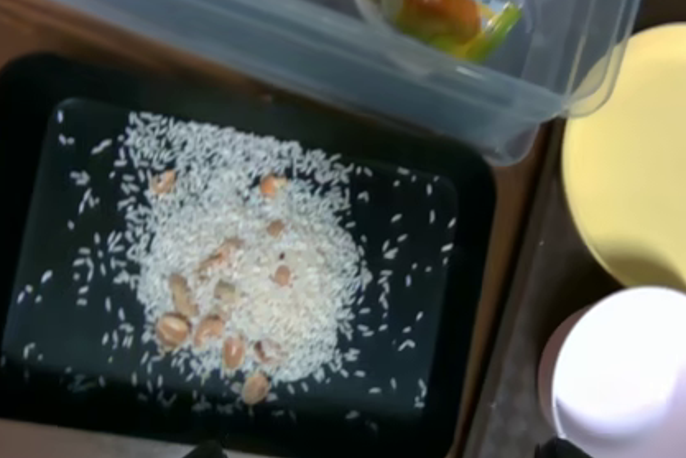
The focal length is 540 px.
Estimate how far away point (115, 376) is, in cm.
30.7
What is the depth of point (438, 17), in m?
0.303
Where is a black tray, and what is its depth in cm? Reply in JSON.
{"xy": [349, 427], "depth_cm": 32.6}
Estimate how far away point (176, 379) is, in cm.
31.2
